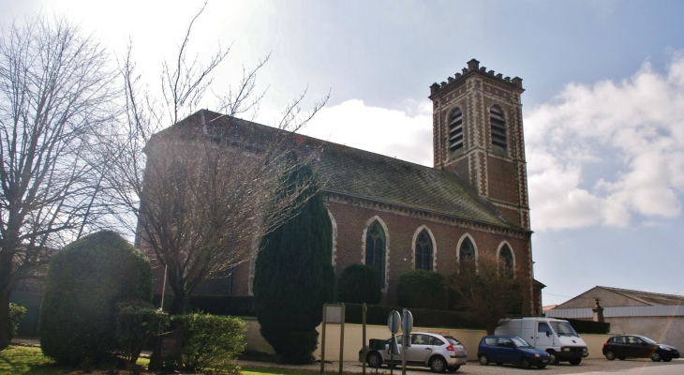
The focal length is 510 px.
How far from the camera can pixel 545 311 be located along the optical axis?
45.7 meters

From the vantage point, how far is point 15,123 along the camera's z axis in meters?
13.7

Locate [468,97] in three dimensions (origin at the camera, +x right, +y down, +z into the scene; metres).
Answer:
(9.14, -6.49, 37.09)

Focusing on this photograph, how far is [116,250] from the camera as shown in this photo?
10789 mm

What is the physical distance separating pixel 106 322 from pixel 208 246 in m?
2.46

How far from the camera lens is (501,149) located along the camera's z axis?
121ft

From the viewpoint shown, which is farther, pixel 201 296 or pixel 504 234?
pixel 504 234

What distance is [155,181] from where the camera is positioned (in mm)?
10414

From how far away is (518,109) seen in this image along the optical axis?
3900 centimetres

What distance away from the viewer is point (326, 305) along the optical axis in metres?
14.4

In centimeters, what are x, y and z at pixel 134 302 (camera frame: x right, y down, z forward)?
(-422, 233, 1040)

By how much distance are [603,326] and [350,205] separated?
51.7ft

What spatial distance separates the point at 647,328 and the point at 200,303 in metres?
28.9

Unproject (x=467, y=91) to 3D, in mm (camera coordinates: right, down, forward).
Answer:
(9138, -7016, 37344)

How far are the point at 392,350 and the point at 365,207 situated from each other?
44.4 feet

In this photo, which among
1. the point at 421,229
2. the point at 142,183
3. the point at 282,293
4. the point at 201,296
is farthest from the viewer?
the point at 421,229

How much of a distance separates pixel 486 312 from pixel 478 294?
83 centimetres

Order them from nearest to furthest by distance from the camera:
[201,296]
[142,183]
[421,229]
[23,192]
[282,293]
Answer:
[142,183] < [23,192] < [282,293] < [201,296] < [421,229]

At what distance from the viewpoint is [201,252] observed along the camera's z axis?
10.9 metres

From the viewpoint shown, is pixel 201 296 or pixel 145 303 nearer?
pixel 145 303

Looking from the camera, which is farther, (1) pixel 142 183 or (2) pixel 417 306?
(2) pixel 417 306

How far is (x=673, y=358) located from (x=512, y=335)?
9.96 meters

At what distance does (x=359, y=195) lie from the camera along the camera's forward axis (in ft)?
82.9
